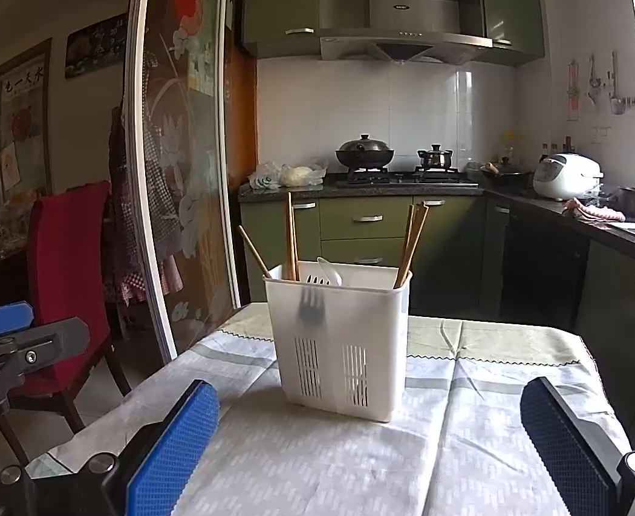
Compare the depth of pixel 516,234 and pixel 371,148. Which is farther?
pixel 371,148
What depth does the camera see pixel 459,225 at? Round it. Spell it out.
one hundred eighty-three centimetres
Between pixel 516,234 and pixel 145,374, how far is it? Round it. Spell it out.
one hundred ninety-two centimetres
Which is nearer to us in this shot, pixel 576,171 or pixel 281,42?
pixel 576,171
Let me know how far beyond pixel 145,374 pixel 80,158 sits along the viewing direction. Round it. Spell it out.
sixty-three centimetres
